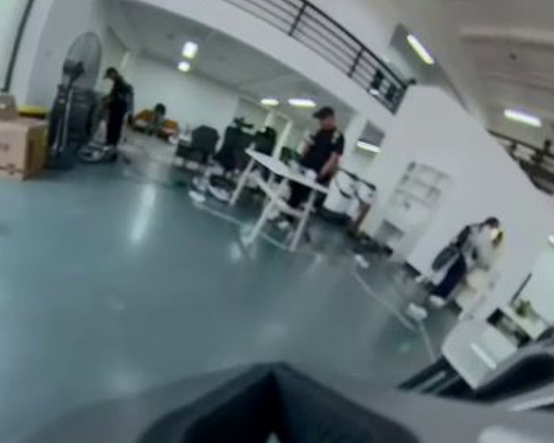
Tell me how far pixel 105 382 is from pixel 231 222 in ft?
6.647

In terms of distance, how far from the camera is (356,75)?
4.656 meters

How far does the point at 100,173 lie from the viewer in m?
2.304

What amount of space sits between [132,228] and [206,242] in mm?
593

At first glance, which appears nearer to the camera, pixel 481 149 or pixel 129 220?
pixel 129 220

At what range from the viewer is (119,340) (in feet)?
2.571

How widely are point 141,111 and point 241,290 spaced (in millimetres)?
7780

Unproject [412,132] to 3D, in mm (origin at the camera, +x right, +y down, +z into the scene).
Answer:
(2858, -1949, 4599)

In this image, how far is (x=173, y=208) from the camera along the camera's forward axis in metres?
2.272

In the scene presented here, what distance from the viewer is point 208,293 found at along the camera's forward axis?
1.323 meters

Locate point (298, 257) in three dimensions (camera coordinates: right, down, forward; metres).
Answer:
(0.224, 0.369, 2.435)

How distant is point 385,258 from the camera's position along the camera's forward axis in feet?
13.280

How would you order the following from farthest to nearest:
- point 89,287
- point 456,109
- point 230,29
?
point 456,109 > point 230,29 > point 89,287

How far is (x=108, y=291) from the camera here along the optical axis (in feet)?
3.232

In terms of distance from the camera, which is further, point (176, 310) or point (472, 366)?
point (176, 310)

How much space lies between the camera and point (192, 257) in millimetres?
1618

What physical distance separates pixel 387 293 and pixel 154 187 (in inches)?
117.48

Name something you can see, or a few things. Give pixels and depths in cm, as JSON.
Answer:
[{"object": "white desk", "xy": [284, 168], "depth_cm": 219.4}]
